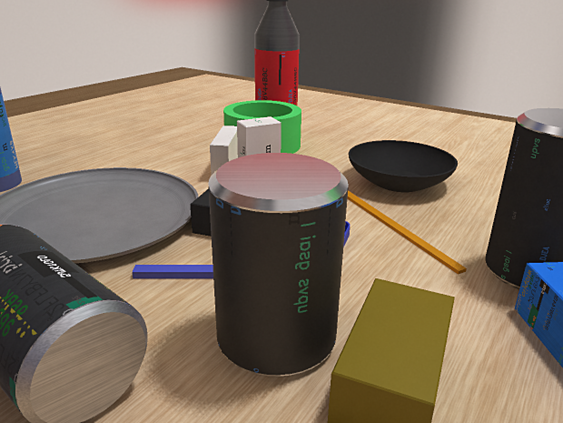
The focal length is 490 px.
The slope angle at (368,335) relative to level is 0 deg.
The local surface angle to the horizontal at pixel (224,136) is 0 deg.
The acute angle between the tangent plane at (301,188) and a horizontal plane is 0 deg.
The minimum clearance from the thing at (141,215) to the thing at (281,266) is 9.9 cm.
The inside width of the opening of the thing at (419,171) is 11.1 cm.
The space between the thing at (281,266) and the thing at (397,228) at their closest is 11.9 cm.
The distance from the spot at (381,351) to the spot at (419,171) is 34.2 cm.
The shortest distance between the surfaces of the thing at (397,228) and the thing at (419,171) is 2.2 cm.
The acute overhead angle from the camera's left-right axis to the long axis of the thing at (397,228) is 63 deg.
